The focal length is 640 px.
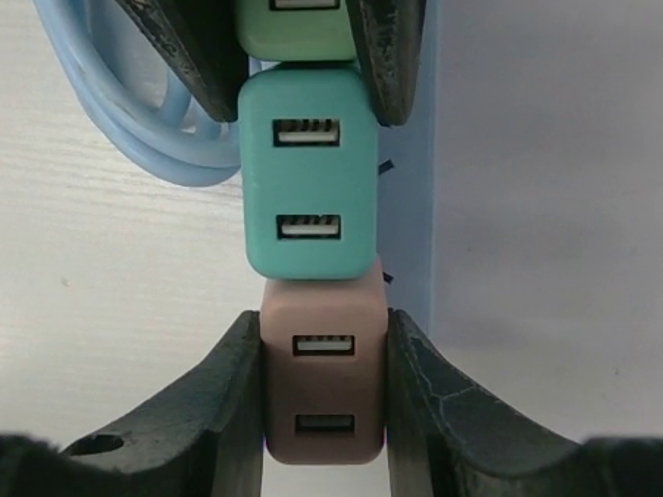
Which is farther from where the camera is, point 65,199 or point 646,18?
point 65,199

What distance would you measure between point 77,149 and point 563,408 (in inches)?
7.01

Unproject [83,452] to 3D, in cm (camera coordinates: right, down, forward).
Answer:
(-2.8, 2.3, 7.0)

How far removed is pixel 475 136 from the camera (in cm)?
18.6

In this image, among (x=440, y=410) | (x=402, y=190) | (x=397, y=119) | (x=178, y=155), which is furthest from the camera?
(x=402, y=190)

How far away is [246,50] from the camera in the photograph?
111mm

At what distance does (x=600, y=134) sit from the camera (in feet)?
0.596

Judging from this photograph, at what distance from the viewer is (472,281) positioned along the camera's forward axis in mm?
199

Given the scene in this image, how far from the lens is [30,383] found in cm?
22.9

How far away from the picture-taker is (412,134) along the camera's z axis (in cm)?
18.5

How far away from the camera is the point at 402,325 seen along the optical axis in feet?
0.421

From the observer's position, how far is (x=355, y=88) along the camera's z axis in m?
0.112

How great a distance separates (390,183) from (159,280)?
0.274 ft

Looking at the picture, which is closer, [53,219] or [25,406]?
[53,219]

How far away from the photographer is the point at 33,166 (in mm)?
205

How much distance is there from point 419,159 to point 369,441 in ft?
0.288

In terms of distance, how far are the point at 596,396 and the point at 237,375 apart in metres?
0.148

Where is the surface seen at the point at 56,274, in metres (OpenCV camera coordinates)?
(-0.093, 0.009, 0.215)

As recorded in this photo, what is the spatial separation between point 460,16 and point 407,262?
0.238 feet

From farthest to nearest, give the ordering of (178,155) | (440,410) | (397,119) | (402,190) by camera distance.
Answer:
(402,190)
(178,155)
(397,119)
(440,410)

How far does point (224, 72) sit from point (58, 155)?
11.6cm

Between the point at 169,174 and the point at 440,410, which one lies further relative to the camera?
the point at 169,174

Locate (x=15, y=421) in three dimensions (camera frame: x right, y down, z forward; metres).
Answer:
(-0.118, 0.064, 0.235)
